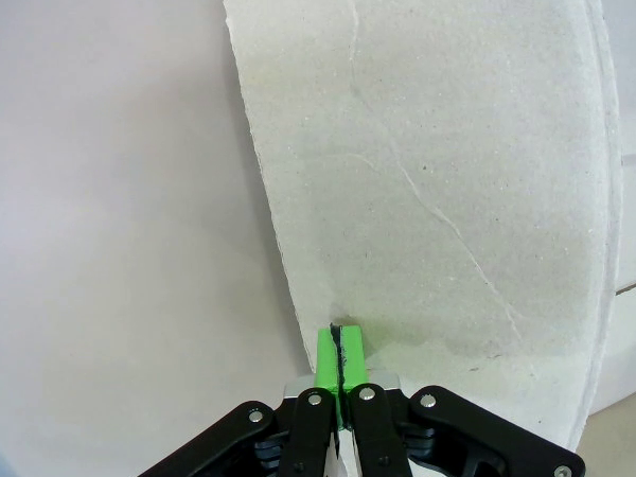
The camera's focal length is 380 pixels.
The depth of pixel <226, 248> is 191 mm.
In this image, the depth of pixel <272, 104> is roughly 132 mm.
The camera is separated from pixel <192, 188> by 181 mm.
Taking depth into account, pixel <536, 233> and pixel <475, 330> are 45 mm apart.
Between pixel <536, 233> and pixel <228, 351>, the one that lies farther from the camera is pixel <228, 351>.
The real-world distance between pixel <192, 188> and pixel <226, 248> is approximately 35 mm.
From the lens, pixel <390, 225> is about 137 mm away.
